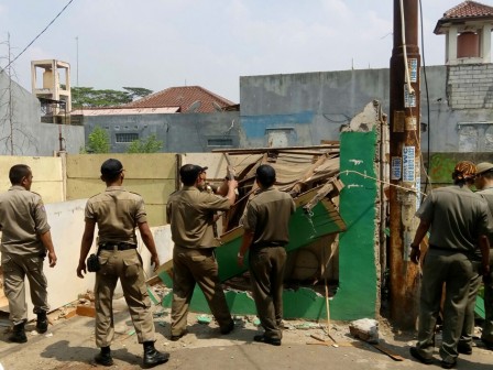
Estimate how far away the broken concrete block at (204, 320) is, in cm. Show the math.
Edge pixels: (196, 318), (211, 320)
Physical size ≈ 17.2 cm
Apparent size = √((211 - 196)² + (320 - 318)²) = 15 px
Focal length ≈ 480 px
Distance from the camera = focal length · physical size / apparent size = 480 · 17.2 / 15 = 550.4 cm
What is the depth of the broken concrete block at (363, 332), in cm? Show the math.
Edge pixels: (349, 330), (378, 330)
Physical size ≈ 30.1 cm
Apparent size = 378 - 349 = 29 px
Distance from the camera = focal length · physical size / apparent size = 480 · 30.1 / 29 = 498.2 cm
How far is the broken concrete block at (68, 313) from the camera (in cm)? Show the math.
Edge pixels: (60, 314), (76, 314)
Physical size ≈ 19.7 cm
Apparent size = 76 - 60 = 16 px
Distance from the camera = focal length · physical size / apparent size = 480 · 19.7 / 16 = 591.0 cm
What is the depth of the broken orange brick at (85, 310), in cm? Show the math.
Edge pixels: (75, 310), (95, 311)
Physical size ≈ 24.1 cm
Apparent size = √((95 - 75)² + (311 - 310)²) = 20 px
Distance from the camera = focal length · physical size / apparent size = 480 · 24.1 / 20 = 578.4 cm
